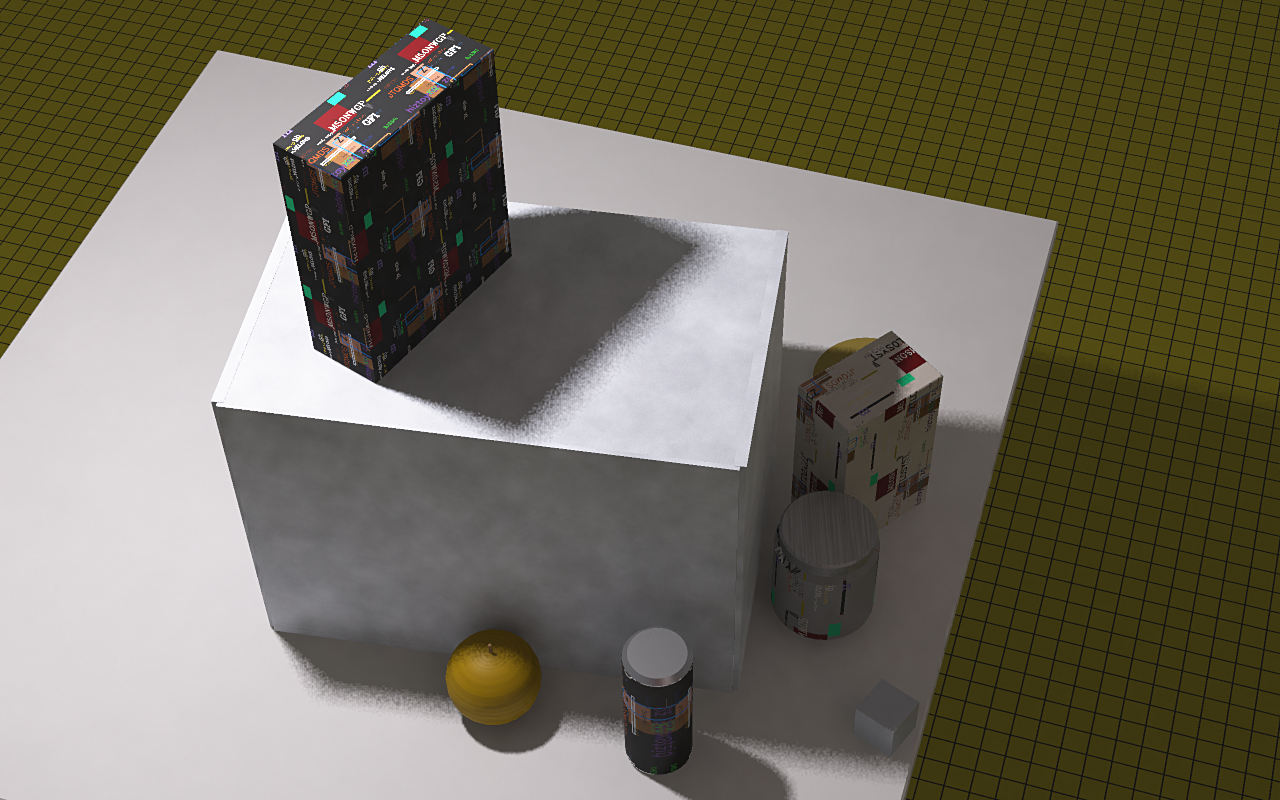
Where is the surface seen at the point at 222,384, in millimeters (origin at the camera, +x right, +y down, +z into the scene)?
(-305, -11, 1501)

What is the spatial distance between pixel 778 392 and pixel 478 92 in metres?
0.420

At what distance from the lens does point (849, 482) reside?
167.2 cm

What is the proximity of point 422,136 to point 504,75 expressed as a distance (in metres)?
1.748

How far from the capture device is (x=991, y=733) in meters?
2.351

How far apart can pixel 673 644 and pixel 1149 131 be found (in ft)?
5.754

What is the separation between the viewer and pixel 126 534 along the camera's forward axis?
1771 mm

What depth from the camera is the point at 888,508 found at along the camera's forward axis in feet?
5.727

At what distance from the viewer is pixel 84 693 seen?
65.56 inches

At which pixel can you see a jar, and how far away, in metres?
(825,565), 1.613 metres

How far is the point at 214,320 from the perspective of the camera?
6.352 ft

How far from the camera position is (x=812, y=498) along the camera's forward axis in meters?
1.656

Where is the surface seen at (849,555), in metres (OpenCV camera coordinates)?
(0.165, 0.122, 1.618)

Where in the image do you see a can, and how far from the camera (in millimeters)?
(658, 700), 1522 millimeters

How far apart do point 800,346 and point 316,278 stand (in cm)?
58.9

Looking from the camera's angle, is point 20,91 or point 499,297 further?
point 20,91

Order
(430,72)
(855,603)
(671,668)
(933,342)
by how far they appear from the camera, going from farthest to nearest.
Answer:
(933,342)
(855,603)
(671,668)
(430,72)

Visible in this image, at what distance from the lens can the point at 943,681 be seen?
7.866ft

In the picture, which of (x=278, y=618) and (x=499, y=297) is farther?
(x=278, y=618)
